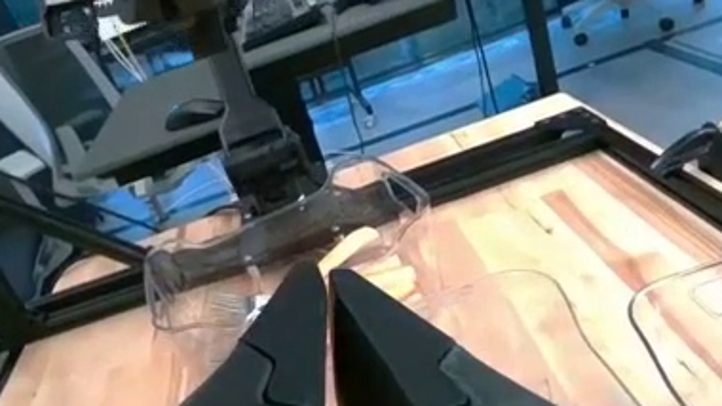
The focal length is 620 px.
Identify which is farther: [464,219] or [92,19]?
[464,219]

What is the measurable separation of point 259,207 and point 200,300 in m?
0.125

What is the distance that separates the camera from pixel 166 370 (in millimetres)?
599

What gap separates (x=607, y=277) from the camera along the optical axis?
0.547 m

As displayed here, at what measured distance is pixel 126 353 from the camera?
2.110 feet

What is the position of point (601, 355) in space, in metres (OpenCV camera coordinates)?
(0.172, 0.111, 0.477)

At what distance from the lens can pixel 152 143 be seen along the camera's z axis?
3.566 feet

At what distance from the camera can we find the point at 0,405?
24.54 inches

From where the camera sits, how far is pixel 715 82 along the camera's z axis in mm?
2665

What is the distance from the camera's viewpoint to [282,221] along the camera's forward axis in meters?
0.703

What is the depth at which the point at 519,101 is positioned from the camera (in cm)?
291.4

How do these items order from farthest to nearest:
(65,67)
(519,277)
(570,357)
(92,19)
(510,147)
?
1. (65,67)
2. (510,147)
3. (519,277)
4. (570,357)
5. (92,19)

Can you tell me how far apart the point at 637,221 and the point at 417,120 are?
8.455ft

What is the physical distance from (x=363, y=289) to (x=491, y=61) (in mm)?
3528

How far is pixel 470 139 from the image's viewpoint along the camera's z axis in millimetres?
852

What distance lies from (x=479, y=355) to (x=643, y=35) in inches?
126.30

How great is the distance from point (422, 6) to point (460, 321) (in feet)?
2.165

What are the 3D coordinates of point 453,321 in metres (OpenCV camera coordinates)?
(0.077, 0.102, 0.551)

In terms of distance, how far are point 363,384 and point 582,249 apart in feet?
1.790

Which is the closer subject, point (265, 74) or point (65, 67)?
point (265, 74)

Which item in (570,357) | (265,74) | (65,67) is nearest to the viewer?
(570,357)

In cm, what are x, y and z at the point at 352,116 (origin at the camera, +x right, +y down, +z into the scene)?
(-5.7, -47.9, 341.3)
